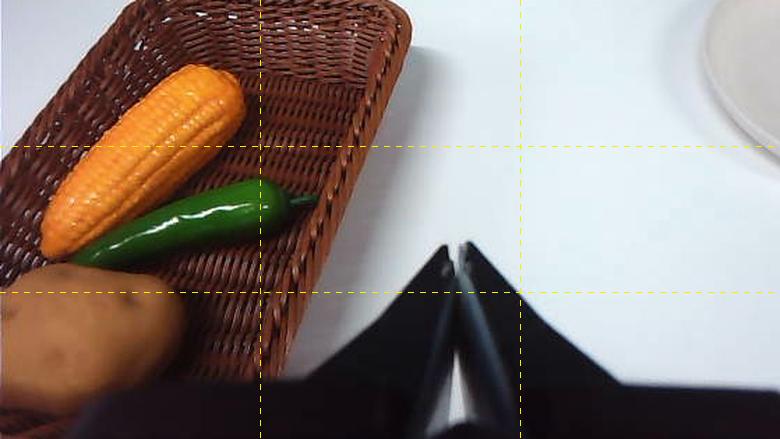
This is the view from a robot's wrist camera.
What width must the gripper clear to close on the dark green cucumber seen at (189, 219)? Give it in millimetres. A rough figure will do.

I'd say 29 mm.

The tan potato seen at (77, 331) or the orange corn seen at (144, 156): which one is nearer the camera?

The tan potato, it seems.

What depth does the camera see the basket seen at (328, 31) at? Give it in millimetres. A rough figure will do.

Around 415 mm.

